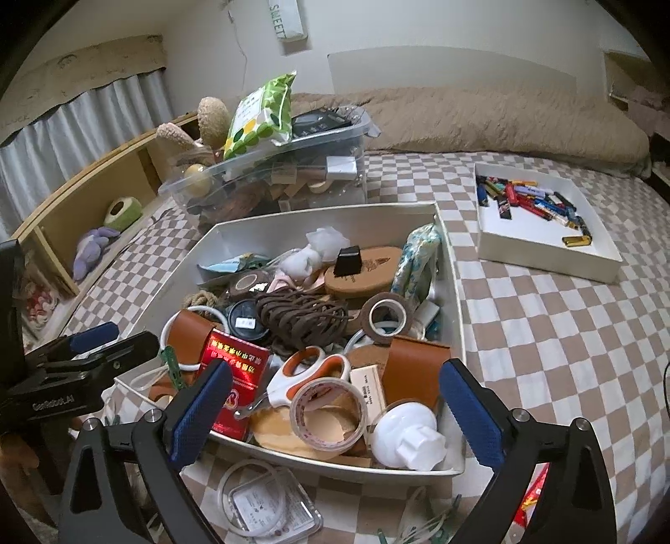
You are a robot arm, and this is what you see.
Estimate depth: the beige quilt at pixel <481, 117>. (in centimetres) Format: JSON
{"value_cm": 57.1}
Could you check which is nearer to the camera, pixel <191, 168> or the brown-and-white checkered sheet at pixel <544, 334>? Format: JSON
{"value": "brown-and-white checkered sheet at pixel <544, 334>"}
In this image, is pixel <267, 267> over 76 centimetres away from the camera? Format: JSON
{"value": false}
I want to know how far pixel <206, 408> is from the camera. (in centimetres) Format: JSON
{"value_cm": 7.8}
Which is closer to where the photo was taken from, pixel <302, 434> or pixel <241, 496>? Format: JSON
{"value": "pixel <302, 434>"}
Tell me which of pixel <486, 101> and pixel <422, 322> is more distant from the lens. Format: JSON
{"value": "pixel <486, 101>"}
